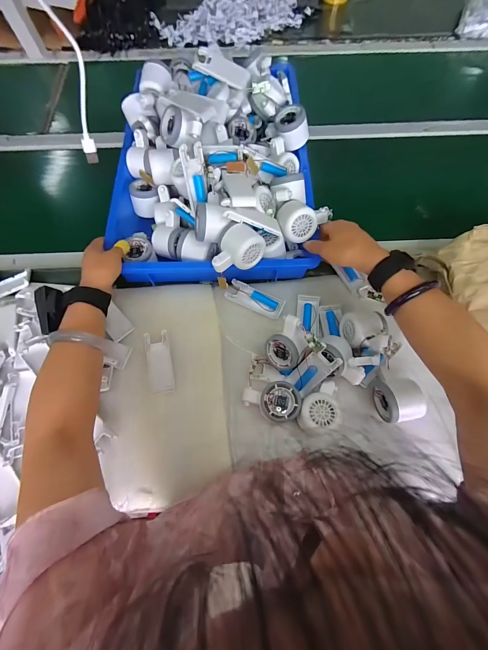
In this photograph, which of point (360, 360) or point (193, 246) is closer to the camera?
point (360, 360)

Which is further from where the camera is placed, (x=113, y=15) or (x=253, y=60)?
(x=113, y=15)

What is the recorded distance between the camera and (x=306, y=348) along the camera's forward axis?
38.5 cm

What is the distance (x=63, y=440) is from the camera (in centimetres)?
30.6

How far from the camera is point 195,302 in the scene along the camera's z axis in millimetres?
488

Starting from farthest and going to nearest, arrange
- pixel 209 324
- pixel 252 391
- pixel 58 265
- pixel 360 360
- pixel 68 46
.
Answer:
pixel 68 46, pixel 58 265, pixel 209 324, pixel 252 391, pixel 360 360

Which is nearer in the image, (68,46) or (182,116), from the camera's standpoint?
(182,116)

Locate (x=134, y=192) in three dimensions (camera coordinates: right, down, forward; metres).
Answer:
(-0.209, -0.254, 0.529)

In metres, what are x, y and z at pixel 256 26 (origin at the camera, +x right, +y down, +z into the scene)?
(0.037, -0.860, 0.794)

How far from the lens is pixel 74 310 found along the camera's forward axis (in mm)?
371

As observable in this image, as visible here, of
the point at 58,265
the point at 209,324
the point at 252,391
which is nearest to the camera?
the point at 252,391

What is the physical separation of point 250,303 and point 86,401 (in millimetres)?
290

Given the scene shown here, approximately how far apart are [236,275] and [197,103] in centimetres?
31.4

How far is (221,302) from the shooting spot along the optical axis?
496 mm

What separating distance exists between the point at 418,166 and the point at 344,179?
28.2cm

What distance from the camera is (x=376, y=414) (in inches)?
16.83

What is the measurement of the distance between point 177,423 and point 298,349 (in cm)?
21.4

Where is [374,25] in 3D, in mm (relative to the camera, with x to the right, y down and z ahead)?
(473, -1092, 1003)

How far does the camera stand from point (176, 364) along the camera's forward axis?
45.3 centimetres

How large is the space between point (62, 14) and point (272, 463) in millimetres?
1303

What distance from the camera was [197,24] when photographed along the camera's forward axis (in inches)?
30.55

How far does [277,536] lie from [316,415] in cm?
16.2

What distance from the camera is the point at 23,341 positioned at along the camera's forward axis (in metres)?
0.43
